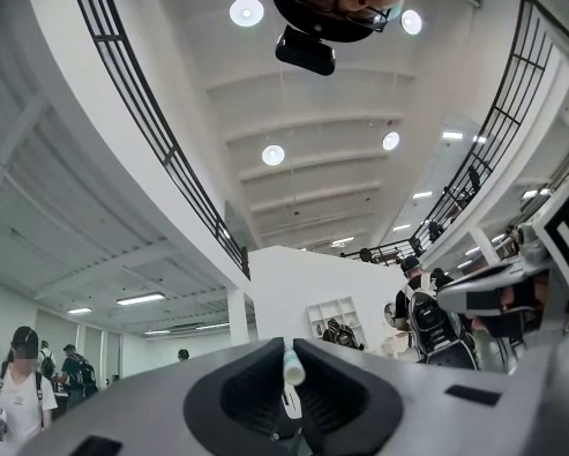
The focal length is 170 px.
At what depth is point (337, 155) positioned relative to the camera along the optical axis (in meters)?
6.04

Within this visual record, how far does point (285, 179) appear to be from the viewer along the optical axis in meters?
6.56

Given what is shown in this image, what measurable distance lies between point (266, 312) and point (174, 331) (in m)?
4.31

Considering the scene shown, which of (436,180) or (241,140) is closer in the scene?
(241,140)

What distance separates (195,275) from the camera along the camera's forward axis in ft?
9.73

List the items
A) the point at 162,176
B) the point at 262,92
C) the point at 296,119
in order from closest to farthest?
the point at 162,176 → the point at 262,92 → the point at 296,119

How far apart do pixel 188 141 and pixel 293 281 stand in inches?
148.27

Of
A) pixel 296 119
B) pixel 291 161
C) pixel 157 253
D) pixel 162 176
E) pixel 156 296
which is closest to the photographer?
pixel 162 176

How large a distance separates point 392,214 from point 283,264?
20.758ft

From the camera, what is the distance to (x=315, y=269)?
412.4 cm

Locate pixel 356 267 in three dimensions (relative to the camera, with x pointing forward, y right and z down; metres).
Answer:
(4.052, 1.777, 0.946)

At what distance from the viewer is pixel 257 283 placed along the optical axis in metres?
4.11

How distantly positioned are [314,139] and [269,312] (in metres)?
5.37

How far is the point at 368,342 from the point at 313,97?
6.27 metres

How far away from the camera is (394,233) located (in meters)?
9.39

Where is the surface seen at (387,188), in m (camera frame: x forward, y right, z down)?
(7.415, 4.711, -1.919)

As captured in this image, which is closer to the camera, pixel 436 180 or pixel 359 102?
pixel 359 102

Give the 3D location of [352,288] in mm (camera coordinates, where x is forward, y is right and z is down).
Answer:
(3722, 1588, 1369)

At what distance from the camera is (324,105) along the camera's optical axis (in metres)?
4.61

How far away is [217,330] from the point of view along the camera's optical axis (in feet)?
18.28

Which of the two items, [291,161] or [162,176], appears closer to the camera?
[162,176]

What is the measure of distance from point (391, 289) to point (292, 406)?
11.060 ft

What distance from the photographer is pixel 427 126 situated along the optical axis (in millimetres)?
4532
